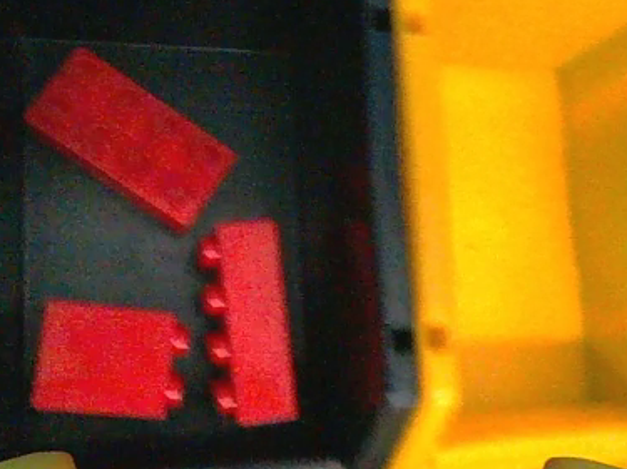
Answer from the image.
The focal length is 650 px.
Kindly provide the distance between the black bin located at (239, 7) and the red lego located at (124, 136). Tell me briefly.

Looks like 0.058 m.

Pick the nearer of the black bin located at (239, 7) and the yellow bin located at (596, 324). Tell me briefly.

The black bin is closest.

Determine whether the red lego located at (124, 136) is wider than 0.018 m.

Yep

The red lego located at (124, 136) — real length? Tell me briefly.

Around 0.064 m, longest side.

